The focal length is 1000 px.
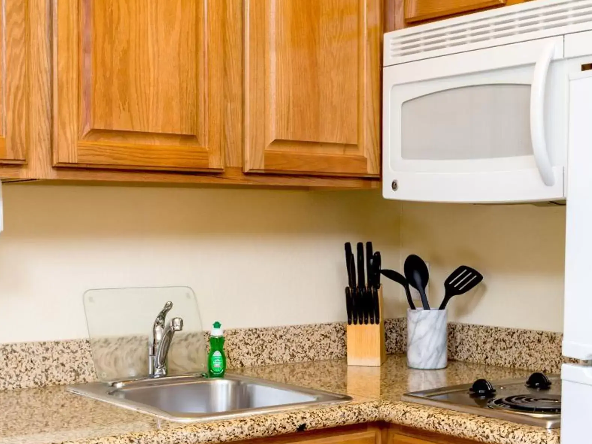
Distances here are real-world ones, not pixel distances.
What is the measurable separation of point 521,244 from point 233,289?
76 centimetres

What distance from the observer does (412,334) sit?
256 centimetres

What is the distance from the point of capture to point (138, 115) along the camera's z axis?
212cm

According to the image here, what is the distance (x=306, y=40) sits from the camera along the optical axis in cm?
236

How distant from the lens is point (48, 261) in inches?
93.3

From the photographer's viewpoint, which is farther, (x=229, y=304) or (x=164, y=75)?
(x=229, y=304)

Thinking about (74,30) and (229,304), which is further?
(229,304)

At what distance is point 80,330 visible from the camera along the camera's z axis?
2.41 metres

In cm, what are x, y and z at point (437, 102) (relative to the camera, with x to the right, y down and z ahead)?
(33, -28, 231)

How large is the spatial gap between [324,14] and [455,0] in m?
0.31

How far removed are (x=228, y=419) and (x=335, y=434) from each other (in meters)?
0.27

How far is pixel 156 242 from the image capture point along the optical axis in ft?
8.30

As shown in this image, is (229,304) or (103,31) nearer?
(103,31)

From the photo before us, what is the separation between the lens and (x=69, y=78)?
203 centimetres

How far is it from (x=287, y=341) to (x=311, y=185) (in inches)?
19.8

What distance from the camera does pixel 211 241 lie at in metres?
2.62

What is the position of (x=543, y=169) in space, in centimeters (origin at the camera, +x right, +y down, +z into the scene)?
(50, -10, 198)

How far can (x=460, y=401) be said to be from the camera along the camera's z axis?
2098mm

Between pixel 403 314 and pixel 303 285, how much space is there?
1.11ft

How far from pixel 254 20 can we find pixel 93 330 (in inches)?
32.3

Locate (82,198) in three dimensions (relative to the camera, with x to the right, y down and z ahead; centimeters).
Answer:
(-51, -5, 242)
